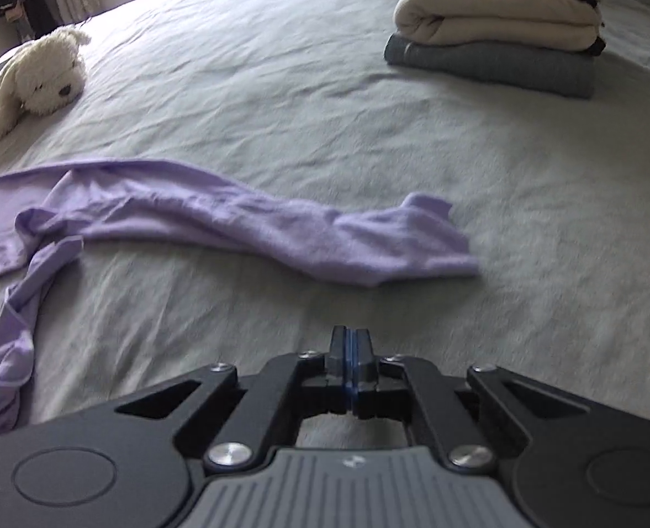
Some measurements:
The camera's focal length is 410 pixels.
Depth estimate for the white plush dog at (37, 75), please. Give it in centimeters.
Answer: around 46.6 cm
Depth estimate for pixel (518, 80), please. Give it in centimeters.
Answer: around 30.6 cm
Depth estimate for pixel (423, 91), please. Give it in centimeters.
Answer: around 32.0 cm
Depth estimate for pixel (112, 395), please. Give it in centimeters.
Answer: around 18.5 cm
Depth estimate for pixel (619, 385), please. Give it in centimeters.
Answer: around 13.9 cm
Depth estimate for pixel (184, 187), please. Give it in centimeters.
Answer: around 28.5 cm
